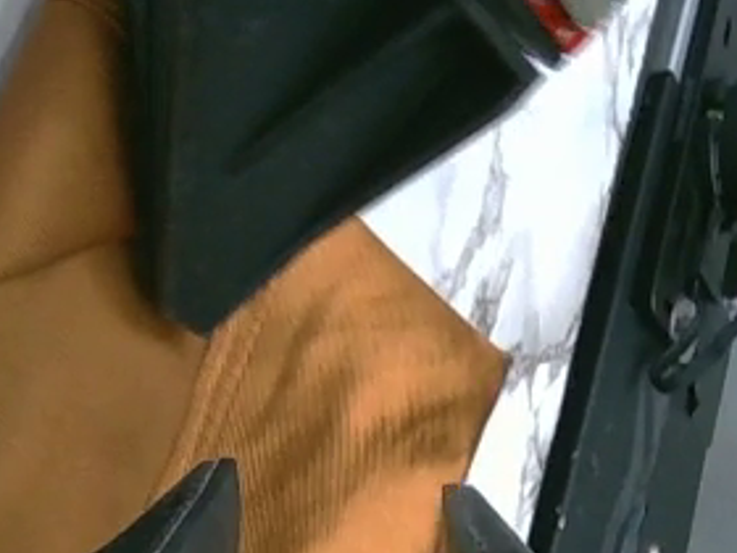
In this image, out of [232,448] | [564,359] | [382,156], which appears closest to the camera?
[382,156]

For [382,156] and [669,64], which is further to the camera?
[669,64]

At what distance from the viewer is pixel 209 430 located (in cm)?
21.7

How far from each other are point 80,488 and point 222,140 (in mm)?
69

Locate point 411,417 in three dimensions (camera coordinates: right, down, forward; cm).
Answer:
(1.1, 3.6, 26.4)

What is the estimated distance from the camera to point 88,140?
0.182 meters

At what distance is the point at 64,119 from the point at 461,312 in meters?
0.156

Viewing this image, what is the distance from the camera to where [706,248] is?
0.446m

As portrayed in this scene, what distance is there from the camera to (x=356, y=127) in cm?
18.4

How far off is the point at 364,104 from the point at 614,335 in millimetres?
246

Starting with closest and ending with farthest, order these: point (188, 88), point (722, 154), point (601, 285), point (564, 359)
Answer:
1. point (188, 88)
2. point (564, 359)
3. point (601, 285)
4. point (722, 154)

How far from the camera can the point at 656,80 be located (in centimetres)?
43.2

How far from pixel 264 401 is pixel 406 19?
0.097 metres

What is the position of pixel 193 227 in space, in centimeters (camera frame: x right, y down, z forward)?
(-3.1, -0.8, 18.4)

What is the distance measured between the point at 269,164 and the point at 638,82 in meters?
0.277

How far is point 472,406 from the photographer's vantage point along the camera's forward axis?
28.1 cm

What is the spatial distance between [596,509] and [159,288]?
24.8 centimetres

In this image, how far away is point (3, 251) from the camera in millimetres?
170

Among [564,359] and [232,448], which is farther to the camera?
[564,359]

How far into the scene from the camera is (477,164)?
0.316 m

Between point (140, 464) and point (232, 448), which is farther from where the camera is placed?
point (232, 448)

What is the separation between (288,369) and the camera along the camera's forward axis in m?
0.238

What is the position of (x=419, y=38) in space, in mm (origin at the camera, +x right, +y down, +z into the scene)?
(8, -39, 173)
